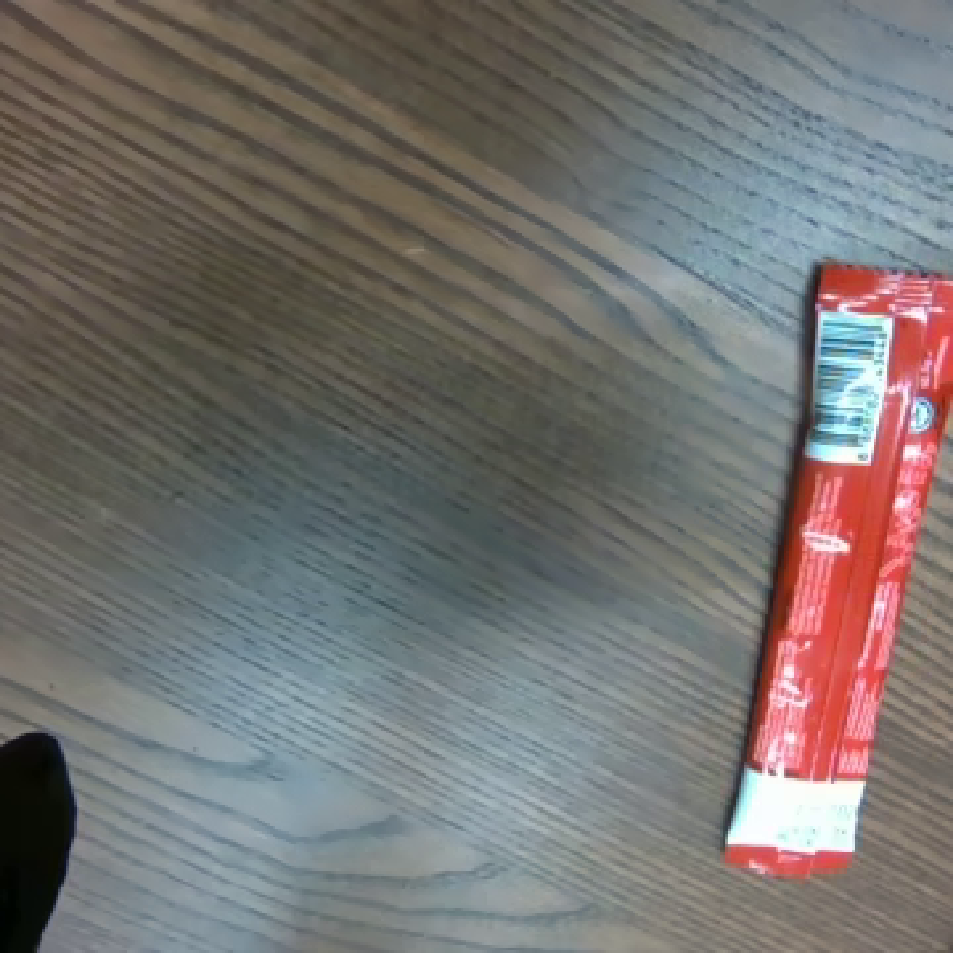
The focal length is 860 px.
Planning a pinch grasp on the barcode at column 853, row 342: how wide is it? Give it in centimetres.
Close to 1.5 cm.
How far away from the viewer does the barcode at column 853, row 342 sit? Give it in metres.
Close to 0.188 m.
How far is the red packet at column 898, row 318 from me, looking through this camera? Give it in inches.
Around 7.3 in.
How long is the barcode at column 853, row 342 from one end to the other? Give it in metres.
Best guess, 0.032 m.
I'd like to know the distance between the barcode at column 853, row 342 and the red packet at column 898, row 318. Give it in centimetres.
approx 1.1 cm
